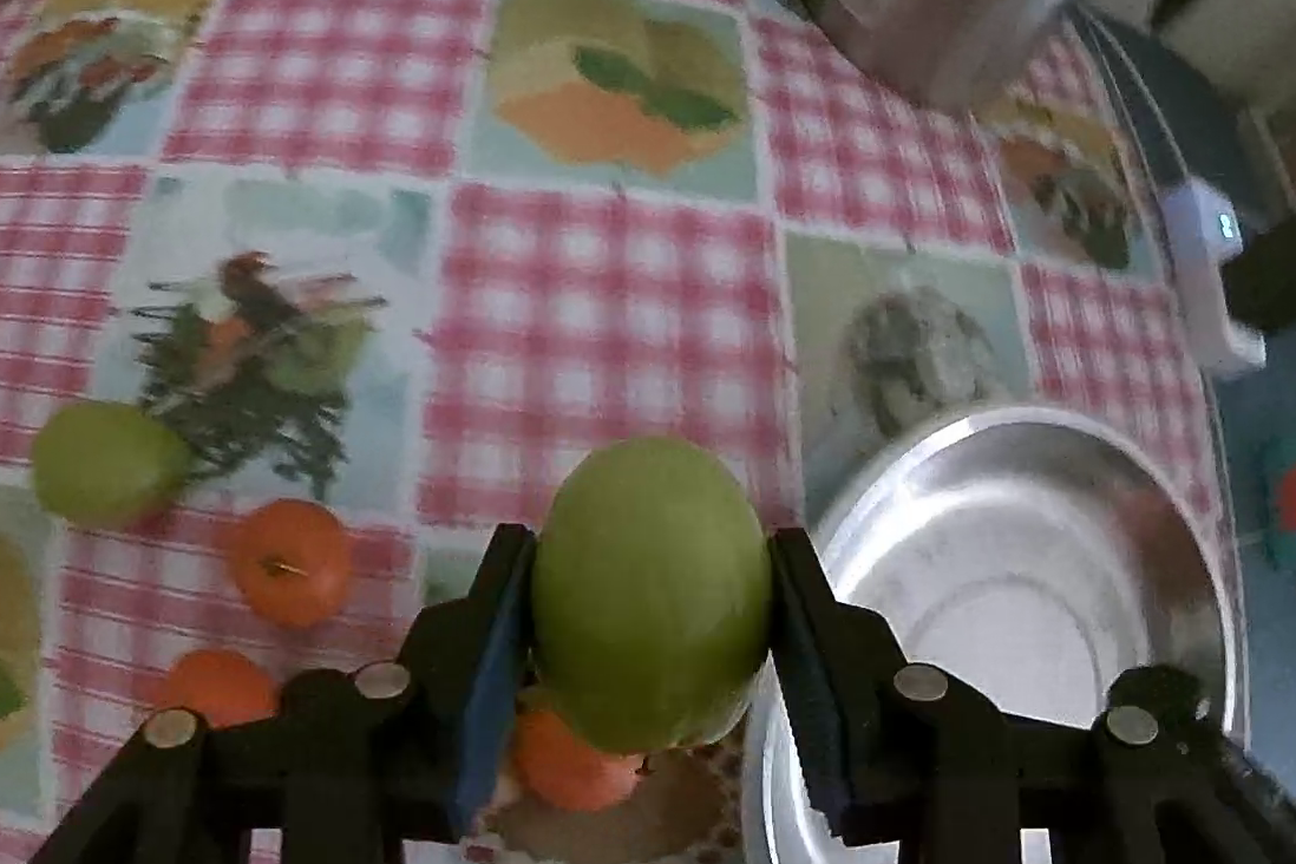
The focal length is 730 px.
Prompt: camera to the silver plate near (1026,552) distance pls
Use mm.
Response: 253 mm

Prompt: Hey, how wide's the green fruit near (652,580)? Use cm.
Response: 3.4 cm

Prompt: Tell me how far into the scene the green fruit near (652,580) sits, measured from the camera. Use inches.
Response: 3.7 in

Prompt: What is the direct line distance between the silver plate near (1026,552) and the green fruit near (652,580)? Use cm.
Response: 22.6 cm

